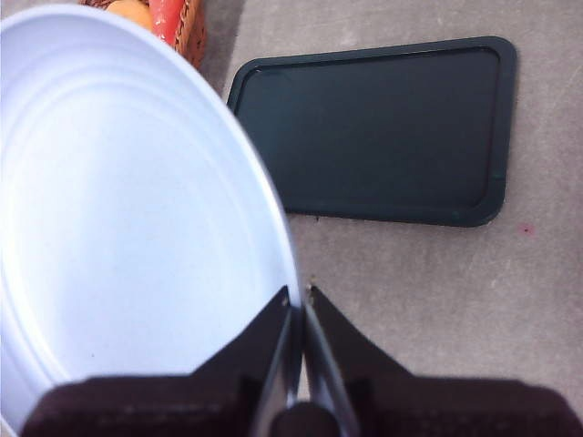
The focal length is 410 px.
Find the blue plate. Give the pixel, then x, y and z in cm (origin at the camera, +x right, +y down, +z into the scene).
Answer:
(118, 208), at (-7.3, -0.3, 16.8)

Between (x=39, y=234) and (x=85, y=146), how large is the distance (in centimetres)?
5.1

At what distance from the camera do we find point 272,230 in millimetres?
133

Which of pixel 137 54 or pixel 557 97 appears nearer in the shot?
pixel 137 54

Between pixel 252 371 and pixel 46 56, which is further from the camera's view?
pixel 46 56

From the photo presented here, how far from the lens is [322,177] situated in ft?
1.202

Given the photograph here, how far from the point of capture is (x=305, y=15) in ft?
1.441

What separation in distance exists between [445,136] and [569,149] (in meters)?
0.086

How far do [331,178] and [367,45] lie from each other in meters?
0.140

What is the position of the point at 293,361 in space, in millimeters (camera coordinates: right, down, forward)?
(-1, 42, 118)

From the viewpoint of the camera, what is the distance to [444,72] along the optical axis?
1.156 feet

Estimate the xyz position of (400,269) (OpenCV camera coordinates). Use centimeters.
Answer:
(7.8, 4.0, 31.7)

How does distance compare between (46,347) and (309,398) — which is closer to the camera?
(46,347)

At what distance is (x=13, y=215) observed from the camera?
0.608 ft

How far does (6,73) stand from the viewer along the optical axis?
157 millimetres

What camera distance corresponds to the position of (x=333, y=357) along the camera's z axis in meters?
0.086

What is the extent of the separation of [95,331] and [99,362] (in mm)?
14

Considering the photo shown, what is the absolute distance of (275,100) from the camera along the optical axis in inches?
16.37
